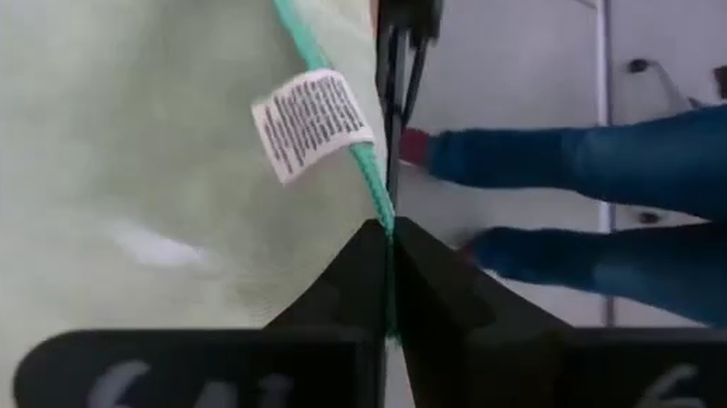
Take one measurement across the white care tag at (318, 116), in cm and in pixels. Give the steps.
Physical size ≈ 2.5 cm
Endpoints: (263, 144), (354, 99)
Apparent size = √((354 − 263)² + (144 − 99)²) = 102 px
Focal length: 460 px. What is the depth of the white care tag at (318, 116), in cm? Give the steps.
Distance = focal length × physical size / apparent size = 460 × 2.5 / 102 = 11.3 cm
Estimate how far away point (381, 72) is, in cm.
28.0
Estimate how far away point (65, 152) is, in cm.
19.6
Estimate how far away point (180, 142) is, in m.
0.21
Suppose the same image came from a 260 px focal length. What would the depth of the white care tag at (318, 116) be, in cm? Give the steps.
Distance = focal length × physical size / apparent size = 260 × 2.5 / 102 = 6.4 cm
